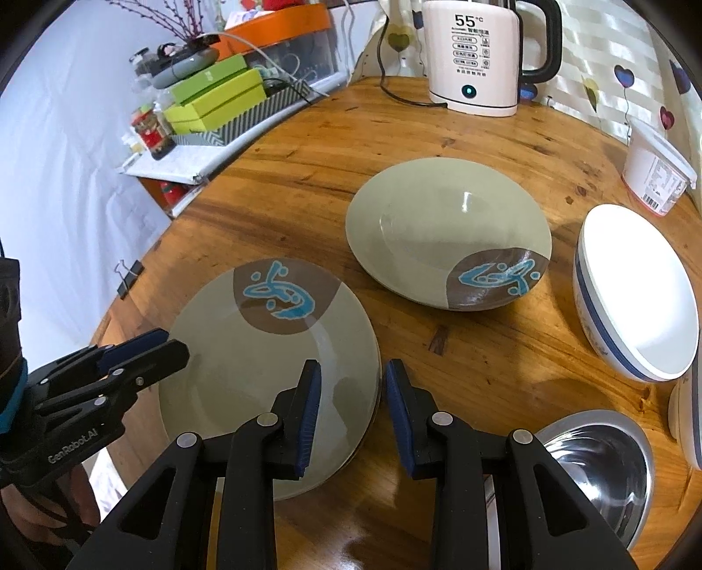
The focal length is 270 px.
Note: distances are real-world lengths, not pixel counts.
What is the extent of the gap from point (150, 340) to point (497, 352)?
0.743ft

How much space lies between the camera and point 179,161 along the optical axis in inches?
16.29

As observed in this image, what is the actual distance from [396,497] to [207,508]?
10.2cm

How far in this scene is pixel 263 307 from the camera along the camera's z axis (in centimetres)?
16.9

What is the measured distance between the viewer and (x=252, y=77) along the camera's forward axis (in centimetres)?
35.5

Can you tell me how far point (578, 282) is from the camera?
0.334 ft

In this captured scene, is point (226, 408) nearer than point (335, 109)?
Yes

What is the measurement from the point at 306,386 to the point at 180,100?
0.541 meters

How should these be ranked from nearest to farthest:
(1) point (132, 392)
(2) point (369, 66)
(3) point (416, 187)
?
(1) point (132, 392)
(3) point (416, 187)
(2) point (369, 66)

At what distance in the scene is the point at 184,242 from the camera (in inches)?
10.06

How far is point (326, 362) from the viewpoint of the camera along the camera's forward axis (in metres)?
0.143

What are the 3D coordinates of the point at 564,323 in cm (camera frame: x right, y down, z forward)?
(14.0, 1.7, 13.6)

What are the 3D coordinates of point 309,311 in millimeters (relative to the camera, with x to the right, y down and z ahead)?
(-24, 8, 158)

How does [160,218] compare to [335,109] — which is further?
[160,218]

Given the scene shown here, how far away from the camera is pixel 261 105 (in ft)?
1.246

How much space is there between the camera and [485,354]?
0.463 ft
